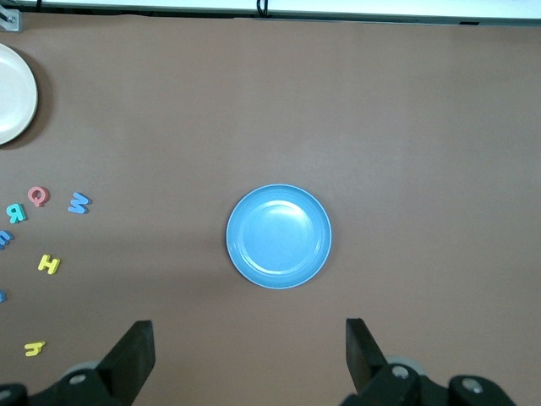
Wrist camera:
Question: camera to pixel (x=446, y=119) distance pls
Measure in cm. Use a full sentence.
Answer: The distance between the lens and pixel (x=446, y=119) is 63.8 centimetres.

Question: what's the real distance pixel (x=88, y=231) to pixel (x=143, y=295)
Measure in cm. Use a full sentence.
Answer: Measured point to point, pixel (x=88, y=231) and pixel (x=143, y=295) are 16.4 centimetres apart.

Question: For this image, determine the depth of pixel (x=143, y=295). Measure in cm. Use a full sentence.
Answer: Along the camera's viewing axis, pixel (x=143, y=295) is 63.5 centimetres out.

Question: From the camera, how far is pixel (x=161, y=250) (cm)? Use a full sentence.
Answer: Measured from the camera, pixel (x=161, y=250) is 63.4 centimetres away.

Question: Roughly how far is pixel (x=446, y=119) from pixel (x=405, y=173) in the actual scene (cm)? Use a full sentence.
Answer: In the real scene, pixel (x=446, y=119) and pixel (x=405, y=173) are separated by 13.5 centimetres, point to point.

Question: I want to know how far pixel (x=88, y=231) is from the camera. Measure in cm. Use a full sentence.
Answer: Looking through the camera, pixel (x=88, y=231) is about 63.2 centimetres away.

